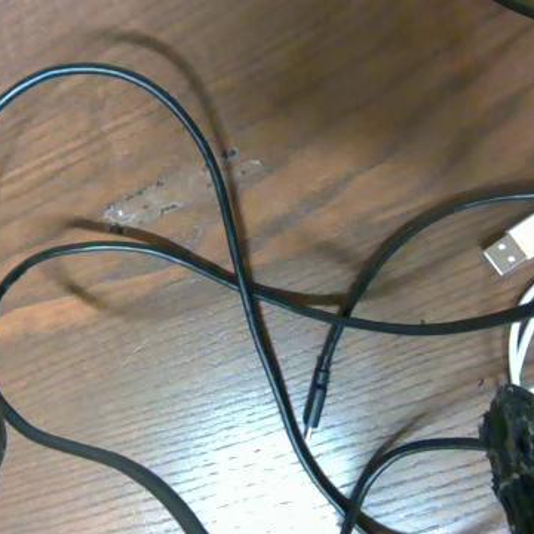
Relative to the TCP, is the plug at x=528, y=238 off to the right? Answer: yes
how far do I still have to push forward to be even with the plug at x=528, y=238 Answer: ~4.1 inches
